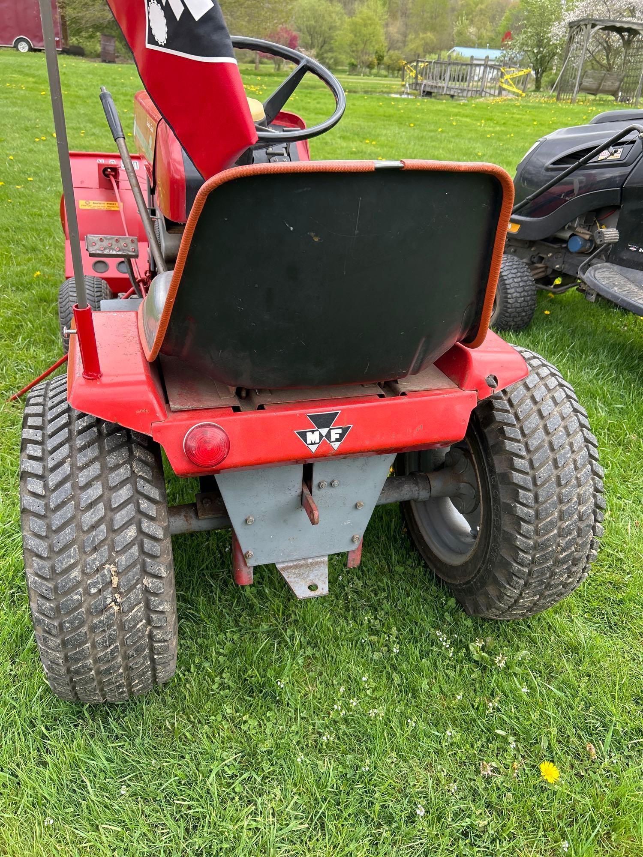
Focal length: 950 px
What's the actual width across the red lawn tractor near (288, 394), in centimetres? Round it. approximately 93 centimetres
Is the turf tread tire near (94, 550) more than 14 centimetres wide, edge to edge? yes
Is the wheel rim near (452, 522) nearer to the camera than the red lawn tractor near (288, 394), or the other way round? the red lawn tractor
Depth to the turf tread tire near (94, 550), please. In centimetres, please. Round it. approximately 154 centimetres
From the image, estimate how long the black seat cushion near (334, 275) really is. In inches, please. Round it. approximately 21 inches
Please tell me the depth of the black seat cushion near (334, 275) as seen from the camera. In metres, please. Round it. approximately 1.40 metres
